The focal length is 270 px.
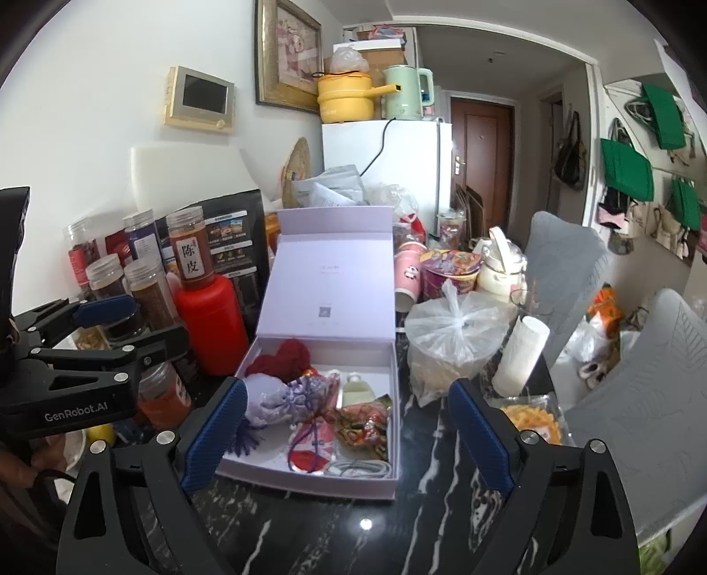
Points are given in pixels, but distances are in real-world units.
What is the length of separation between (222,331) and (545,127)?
3.42 meters

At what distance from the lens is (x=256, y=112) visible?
663mm

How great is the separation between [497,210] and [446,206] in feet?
10.06

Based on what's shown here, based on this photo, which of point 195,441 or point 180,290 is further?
point 180,290

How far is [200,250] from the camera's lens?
13.76 inches

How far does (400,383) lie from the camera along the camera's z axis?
40.5 centimetres

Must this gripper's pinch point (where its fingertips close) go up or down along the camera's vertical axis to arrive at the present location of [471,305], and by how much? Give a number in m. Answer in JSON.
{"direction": "up", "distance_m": 0.032}

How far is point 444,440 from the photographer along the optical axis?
1.018ft

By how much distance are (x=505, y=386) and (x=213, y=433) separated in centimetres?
40.2

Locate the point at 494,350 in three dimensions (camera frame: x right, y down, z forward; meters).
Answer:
(0.198, 0.065, 0.327)

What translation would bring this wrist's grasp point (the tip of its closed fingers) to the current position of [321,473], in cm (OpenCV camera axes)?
(-3.2, 16.6, 14.7)

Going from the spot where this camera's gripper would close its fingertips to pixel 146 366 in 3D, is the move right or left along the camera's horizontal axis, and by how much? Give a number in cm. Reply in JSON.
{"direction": "left", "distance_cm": 10.7}

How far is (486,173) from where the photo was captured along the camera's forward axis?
3.10 m

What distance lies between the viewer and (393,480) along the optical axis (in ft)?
0.72

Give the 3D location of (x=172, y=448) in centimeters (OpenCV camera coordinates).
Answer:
(-5.6, 4.6, 6.4)

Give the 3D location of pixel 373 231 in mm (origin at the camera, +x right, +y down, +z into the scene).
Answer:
(50, -138, 516)

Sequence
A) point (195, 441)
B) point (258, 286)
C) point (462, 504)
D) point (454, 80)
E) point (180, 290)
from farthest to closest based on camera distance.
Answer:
point (454, 80), point (258, 286), point (180, 290), point (462, 504), point (195, 441)

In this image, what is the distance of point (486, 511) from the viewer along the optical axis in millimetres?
213

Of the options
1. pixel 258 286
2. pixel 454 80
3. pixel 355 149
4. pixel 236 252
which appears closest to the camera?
pixel 236 252

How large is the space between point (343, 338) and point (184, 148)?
21.42 inches

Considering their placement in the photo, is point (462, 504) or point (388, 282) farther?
point (388, 282)

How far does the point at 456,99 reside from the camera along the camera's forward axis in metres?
2.69

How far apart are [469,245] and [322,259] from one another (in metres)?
0.55

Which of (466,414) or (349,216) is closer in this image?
(466,414)

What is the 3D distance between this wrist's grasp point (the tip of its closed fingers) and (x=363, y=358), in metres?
0.30

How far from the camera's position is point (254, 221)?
447 millimetres

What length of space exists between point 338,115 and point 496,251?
0.80 m
